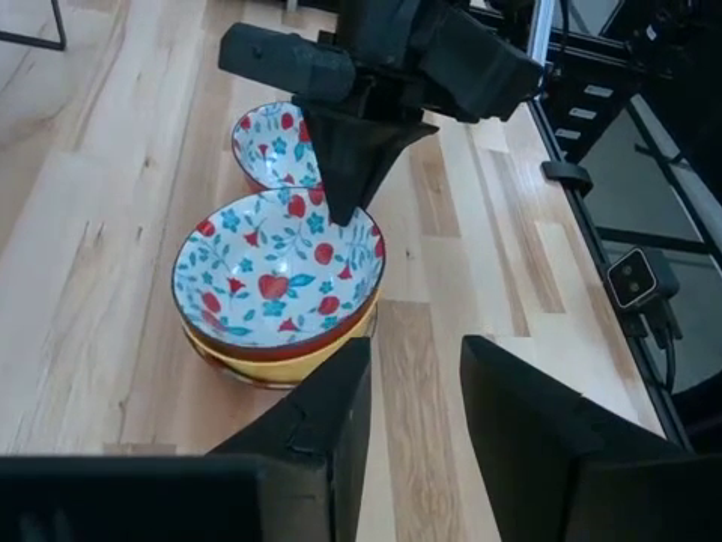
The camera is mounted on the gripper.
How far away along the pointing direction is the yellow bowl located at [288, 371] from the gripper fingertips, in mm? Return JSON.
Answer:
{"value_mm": 118}
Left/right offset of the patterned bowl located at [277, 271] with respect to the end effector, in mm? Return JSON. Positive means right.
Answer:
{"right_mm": -76}
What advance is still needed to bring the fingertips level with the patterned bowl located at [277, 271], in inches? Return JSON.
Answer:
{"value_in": 8.1}
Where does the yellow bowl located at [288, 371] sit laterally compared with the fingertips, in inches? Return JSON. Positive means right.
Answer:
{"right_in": -2.2}
